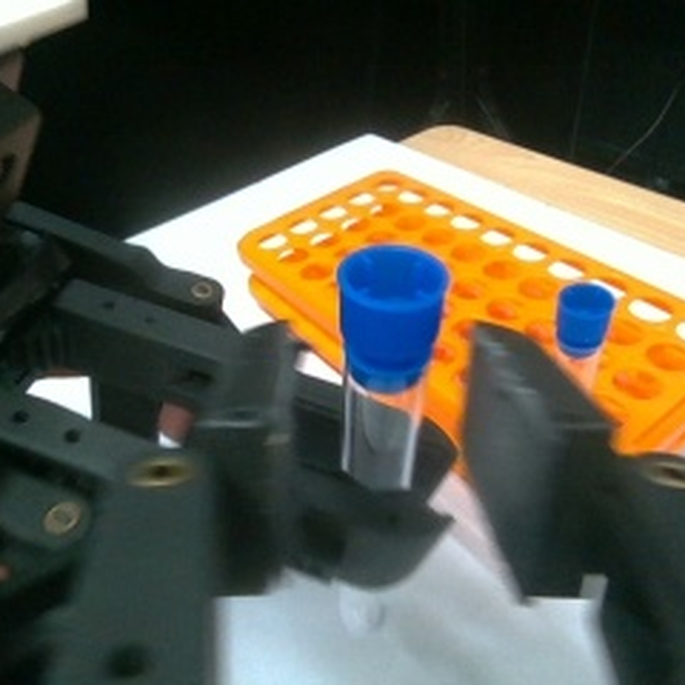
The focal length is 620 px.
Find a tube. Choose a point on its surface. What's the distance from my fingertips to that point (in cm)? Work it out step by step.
Where the fingertips would meet: pixel (367, 377), depth ≈ 11.2 cm
Tube: pixel (386, 378), depth ≈ 9.2 cm
Forward = object depth - fingertip depth = 9.2 - 11.2 = -2.0 cm
Right of the fingertips ≈ 0.1 cm
Down from the fingertips ≈ -0.1 cm
Straight-line distance = √(forward² + right² + down²) = √((-2.0)² + 0.1² + (-0.1)²) = 2.0 cm
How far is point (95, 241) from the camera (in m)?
0.139
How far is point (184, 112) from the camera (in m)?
1.064
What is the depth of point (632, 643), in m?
0.082
